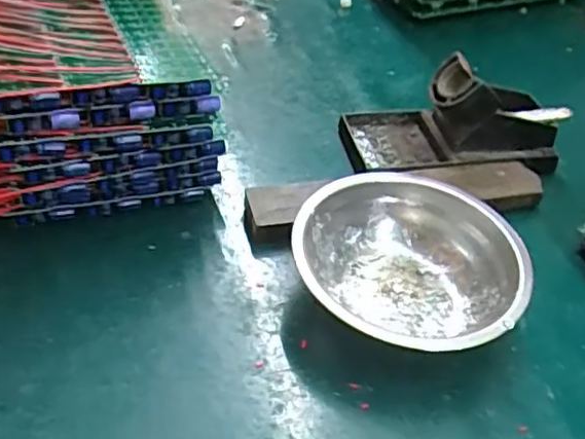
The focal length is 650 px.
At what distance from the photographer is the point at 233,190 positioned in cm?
43.7

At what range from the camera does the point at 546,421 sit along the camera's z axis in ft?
1.08

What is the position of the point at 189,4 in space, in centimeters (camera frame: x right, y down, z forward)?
(-10.0, -21.0, 63.4)

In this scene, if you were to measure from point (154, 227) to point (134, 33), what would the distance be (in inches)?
4.58

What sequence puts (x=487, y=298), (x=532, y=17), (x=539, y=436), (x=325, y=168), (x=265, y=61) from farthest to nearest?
(x=532, y=17), (x=265, y=61), (x=325, y=168), (x=487, y=298), (x=539, y=436)

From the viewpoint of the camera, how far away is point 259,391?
326 millimetres

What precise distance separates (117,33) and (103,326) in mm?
163

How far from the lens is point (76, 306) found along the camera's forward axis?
353 millimetres

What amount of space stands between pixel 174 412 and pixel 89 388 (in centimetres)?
4.4

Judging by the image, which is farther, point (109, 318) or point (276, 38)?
point (276, 38)

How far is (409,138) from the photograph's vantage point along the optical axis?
0.49 meters

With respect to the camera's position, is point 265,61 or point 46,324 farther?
point 265,61

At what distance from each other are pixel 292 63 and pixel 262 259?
0.744 feet

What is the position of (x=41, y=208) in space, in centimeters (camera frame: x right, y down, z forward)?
(-14.7, -0.7, 38.1)

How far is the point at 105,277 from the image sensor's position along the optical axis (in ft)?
1.23

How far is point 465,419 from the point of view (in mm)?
326

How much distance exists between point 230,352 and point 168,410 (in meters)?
0.04

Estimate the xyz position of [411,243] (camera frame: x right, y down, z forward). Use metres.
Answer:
(0.074, 0.015, 0.407)

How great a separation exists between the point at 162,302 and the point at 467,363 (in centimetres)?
16.9

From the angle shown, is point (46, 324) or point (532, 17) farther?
point (532, 17)

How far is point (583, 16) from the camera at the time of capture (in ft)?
2.25

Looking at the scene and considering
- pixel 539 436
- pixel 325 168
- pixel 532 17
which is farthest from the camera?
pixel 532 17

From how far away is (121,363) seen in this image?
330 millimetres
